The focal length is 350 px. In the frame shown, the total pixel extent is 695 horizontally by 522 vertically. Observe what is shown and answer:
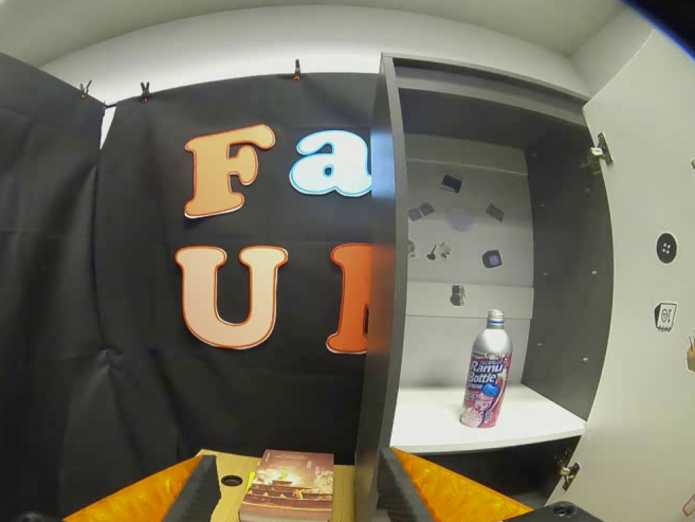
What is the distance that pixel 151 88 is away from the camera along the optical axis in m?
0.924

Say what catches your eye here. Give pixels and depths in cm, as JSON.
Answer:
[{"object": "white cabinet shelf", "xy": [459, 434], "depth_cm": 43.1}, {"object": "bottle", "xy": [486, 370], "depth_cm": 45.9}]

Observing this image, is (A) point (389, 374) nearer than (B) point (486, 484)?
Yes

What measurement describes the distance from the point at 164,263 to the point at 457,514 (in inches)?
39.40

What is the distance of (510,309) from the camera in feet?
2.283

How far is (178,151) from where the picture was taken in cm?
91.8

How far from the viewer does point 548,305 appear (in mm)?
633

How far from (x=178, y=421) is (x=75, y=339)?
0.447 meters

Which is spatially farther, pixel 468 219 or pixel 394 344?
pixel 468 219

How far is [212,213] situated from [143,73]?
2.439 ft

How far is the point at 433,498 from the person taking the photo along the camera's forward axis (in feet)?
0.298

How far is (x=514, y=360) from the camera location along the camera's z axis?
690 mm

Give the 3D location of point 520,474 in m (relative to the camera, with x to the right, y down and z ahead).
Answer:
(0.394, 0.480, 0.515)

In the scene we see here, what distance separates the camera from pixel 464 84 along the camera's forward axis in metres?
0.452

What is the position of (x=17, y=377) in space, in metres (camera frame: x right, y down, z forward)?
(-0.775, 0.281, 0.475)

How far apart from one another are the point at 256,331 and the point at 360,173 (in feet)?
1.870

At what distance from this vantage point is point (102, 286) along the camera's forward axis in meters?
0.807

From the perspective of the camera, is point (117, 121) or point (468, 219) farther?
point (117, 121)
